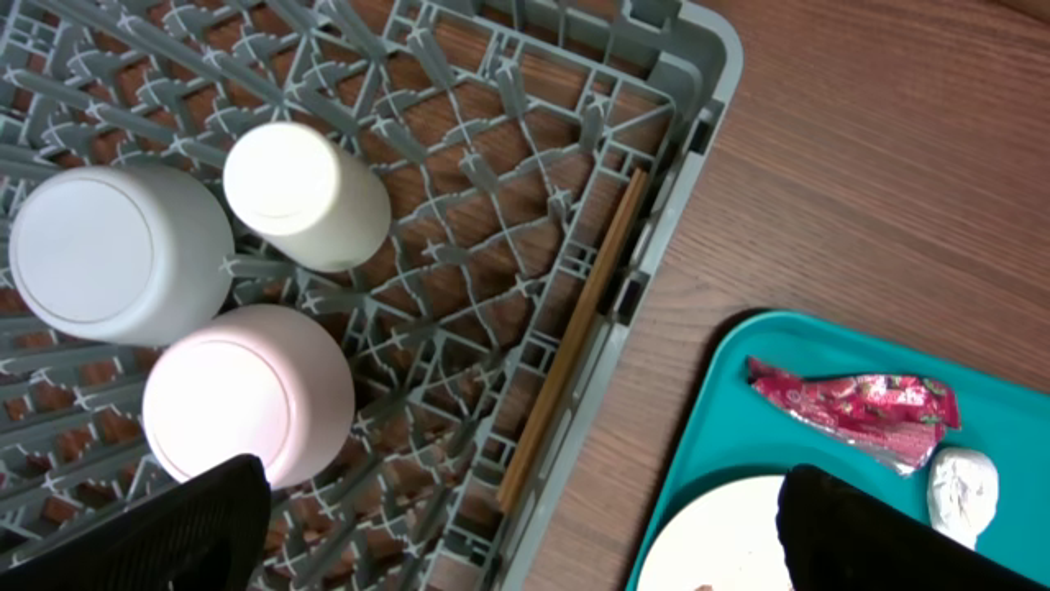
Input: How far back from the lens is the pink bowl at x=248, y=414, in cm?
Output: That's 29 cm.
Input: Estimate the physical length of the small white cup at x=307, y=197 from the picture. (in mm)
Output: It comes to about 101 mm.
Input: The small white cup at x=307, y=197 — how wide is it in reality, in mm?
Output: About 61 mm across.
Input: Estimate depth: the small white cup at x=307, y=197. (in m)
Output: It's roughly 0.26 m from the lens.
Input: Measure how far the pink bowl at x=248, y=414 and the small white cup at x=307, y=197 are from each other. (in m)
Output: Estimated: 0.13 m.
